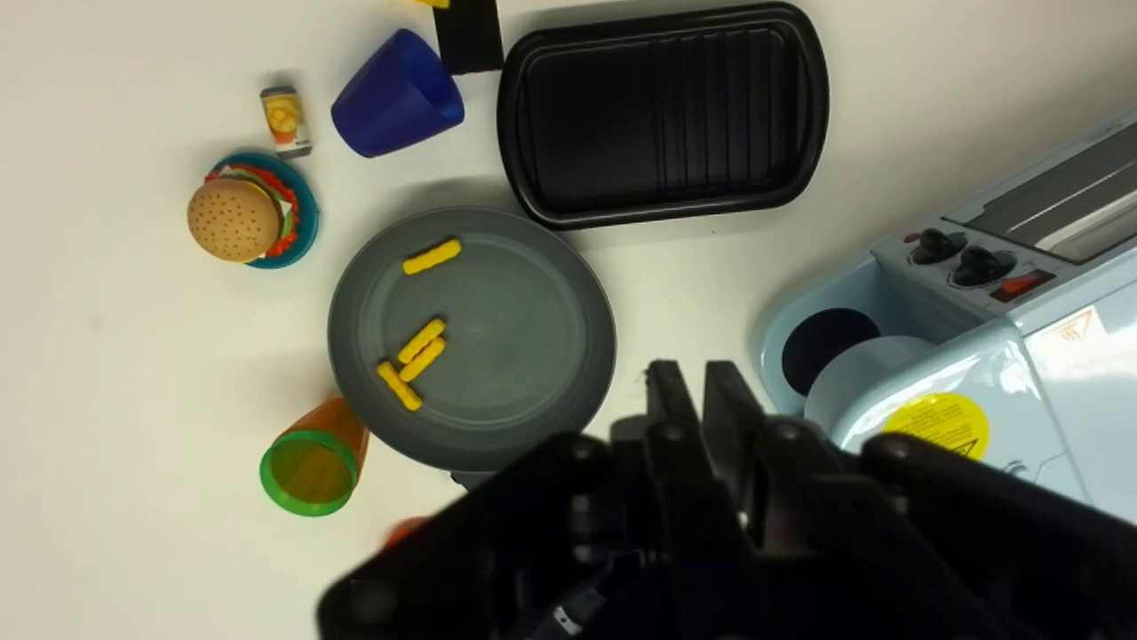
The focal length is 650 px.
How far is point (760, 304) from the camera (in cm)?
59.1
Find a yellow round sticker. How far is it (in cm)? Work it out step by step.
Location: (942, 419)
Edge pixels: (902, 407), (988, 433)
Size in pixels = √((988 - 902)² + (433 - 407)²) = 90 px
Physical size ≈ 5.7 cm
Distance from the camera = focal length × physical size / size in pixels = 650 × 5.7 / 90 = 41.2 cm
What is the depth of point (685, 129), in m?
0.53
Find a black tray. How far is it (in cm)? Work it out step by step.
Location: (664, 109)
Edge pixels: (499, 137), (828, 98)
Size in pixels = √((828 - 499)² + (137 - 98)²) = 331 px
Physical size ≈ 25.8 cm
Distance from the camera = focal length × physical size / size in pixels = 650 × 25.8 / 331 = 50.7 cm
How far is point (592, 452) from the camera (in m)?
0.12
